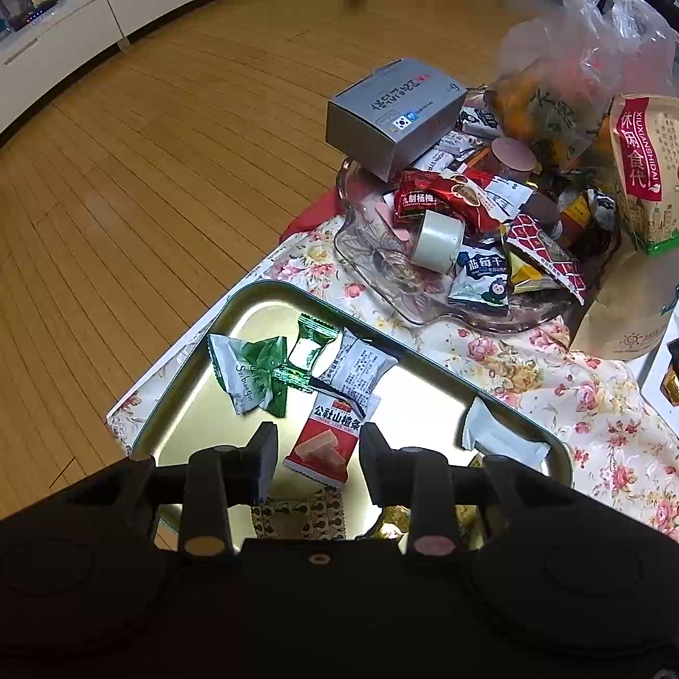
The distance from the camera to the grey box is 27.6 cm.
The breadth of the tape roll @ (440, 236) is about 3.2 cm.
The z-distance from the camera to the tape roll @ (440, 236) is 27.5 cm.
